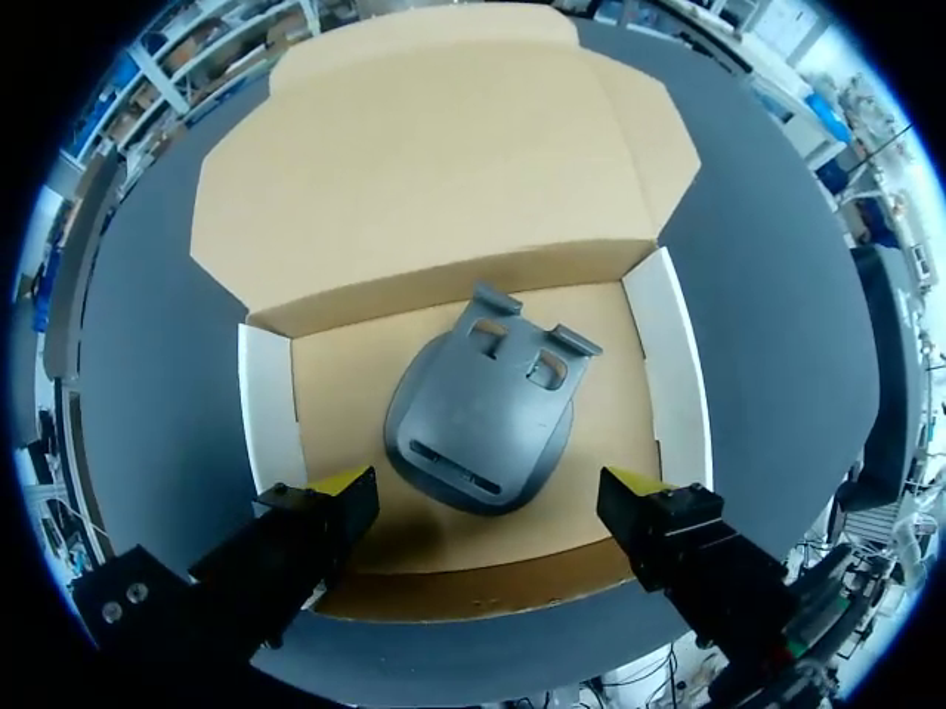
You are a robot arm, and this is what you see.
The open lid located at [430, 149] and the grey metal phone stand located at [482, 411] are 11.7 cm apart.
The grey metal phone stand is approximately 8.8 cm in width.
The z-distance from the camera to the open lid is 10.9 cm.
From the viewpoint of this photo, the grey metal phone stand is 13.4 cm away.
